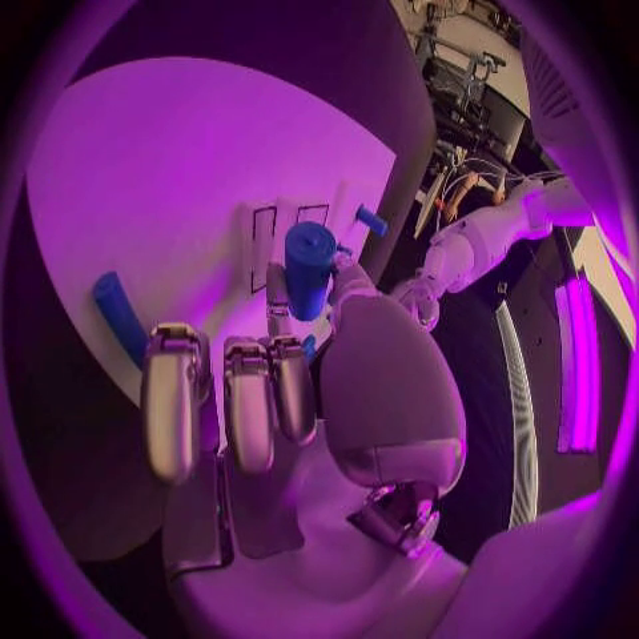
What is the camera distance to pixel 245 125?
73 mm

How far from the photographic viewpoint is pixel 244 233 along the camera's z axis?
0.11 metres

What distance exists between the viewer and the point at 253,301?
0.16 m

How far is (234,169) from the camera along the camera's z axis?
84 millimetres

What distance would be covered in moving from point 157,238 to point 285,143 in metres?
0.09

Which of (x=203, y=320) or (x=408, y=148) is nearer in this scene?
(x=203, y=320)

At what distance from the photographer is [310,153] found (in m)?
0.12

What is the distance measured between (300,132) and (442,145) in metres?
1.45

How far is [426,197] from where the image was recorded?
131.2 cm

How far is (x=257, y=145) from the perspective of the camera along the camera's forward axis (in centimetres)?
8.6

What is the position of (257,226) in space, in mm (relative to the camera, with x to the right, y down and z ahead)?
(-37, -47, 107)

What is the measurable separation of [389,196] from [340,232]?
193mm

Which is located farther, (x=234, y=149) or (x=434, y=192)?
(x=434, y=192)

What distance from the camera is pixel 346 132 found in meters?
0.13

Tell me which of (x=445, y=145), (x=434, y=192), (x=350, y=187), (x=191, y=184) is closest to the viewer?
(x=191, y=184)

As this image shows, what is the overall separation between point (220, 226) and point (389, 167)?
0.28m

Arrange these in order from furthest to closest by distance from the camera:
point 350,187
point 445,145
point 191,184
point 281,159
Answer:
point 445,145
point 350,187
point 281,159
point 191,184

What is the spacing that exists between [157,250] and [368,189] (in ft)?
0.83

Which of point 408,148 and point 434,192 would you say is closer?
point 408,148

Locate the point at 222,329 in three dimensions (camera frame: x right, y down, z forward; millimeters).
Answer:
(-79, 8, 142)

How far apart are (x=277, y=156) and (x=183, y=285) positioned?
0.298 ft

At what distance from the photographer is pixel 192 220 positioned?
8.0 cm

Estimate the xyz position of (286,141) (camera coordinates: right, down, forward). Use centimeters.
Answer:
(-1.9, -9.6, 9.9)
